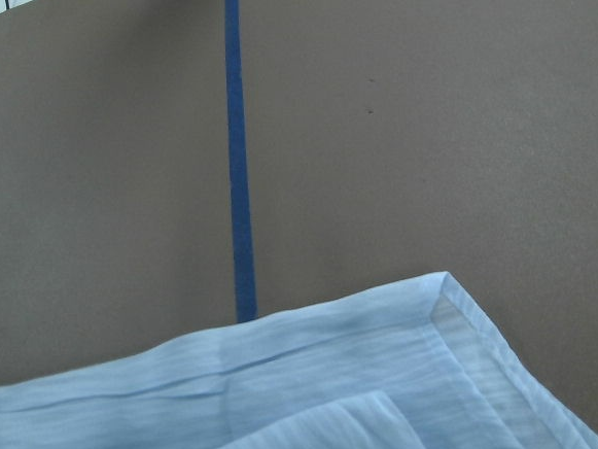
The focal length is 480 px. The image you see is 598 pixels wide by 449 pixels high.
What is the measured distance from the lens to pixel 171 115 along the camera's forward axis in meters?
0.288

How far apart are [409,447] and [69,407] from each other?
0.501 ft

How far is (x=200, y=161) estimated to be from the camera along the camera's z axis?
0.265 metres

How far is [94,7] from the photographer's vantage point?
1.211ft

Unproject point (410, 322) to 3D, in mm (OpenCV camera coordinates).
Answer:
(44, 39, 188)

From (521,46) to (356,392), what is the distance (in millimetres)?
185

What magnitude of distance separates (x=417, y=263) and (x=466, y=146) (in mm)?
62

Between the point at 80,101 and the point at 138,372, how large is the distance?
0.198m

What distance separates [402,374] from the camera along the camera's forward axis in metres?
0.181

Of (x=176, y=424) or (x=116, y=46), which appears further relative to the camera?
(x=116, y=46)

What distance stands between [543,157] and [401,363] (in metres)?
0.109

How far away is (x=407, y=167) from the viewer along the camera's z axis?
224mm

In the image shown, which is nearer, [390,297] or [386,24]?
[390,297]

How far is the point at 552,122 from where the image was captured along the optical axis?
21.2cm

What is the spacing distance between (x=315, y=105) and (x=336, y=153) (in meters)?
0.035

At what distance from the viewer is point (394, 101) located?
0.243 m

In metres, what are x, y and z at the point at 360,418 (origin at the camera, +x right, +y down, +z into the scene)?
(0.023, 0.071, 0.175)

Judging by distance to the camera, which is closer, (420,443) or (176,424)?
(420,443)

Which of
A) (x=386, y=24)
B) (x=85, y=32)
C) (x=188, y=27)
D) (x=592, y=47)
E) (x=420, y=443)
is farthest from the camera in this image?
(x=85, y=32)

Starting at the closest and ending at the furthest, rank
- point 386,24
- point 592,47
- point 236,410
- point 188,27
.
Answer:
point 236,410, point 592,47, point 386,24, point 188,27

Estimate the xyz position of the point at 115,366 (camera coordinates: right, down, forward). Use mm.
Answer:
(-84, 65, 221)

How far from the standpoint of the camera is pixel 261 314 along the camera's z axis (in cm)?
21.2

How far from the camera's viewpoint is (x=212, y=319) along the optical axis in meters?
0.219
